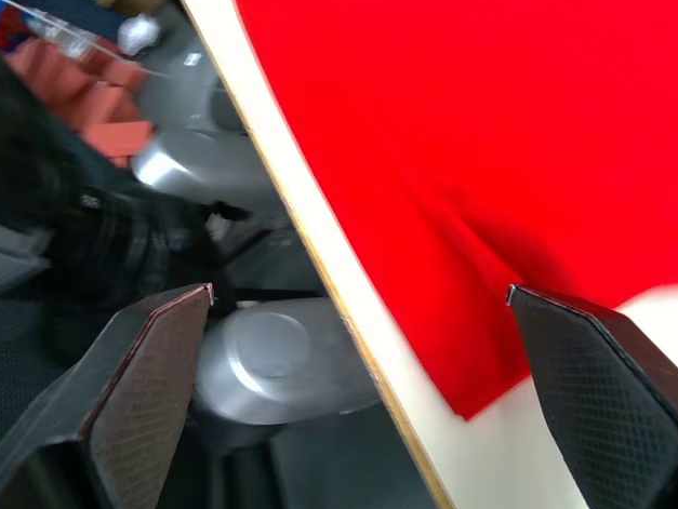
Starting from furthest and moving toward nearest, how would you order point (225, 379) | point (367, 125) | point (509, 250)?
point (225, 379)
point (367, 125)
point (509, 250)

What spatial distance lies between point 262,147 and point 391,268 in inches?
3.47

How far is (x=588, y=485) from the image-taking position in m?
0.071

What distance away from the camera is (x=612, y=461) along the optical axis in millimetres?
65

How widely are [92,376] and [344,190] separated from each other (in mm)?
112

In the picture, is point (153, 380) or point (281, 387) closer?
point (153, 380)

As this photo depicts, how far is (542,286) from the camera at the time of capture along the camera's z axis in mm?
105

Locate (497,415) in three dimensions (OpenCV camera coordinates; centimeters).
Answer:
(4.0, 4.1, 10.6)

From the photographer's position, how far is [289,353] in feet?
1.047

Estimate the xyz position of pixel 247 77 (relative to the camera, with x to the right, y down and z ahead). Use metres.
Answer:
(-0.046, -0.088, 0.209)

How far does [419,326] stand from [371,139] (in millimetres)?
77

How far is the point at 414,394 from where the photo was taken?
113 millimetres

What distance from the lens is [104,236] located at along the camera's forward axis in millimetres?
236

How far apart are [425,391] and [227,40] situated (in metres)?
0.209

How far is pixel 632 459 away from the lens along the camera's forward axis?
0.061 m

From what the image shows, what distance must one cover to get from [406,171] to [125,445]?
11.9 cm

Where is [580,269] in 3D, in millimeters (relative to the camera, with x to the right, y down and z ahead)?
(58, 4, 101)

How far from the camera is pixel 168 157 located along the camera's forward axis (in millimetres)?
421

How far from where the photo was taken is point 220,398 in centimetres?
29.3

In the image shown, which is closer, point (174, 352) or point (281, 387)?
point (174, 352)

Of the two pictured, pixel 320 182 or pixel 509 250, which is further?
pixel 320 182

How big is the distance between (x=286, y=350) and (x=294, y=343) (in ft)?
0.036

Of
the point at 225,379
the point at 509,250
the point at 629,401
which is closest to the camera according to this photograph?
the point at 629,401
